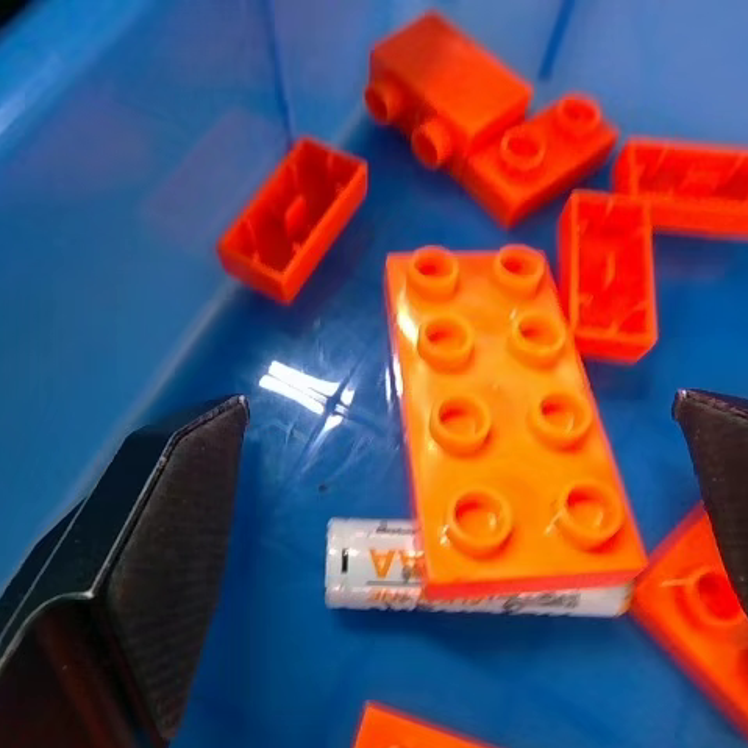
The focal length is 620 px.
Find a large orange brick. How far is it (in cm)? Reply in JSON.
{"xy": [517, 420], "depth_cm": 10.3}
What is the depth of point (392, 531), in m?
0.106
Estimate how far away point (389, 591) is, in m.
0.101
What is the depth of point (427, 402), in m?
0.105
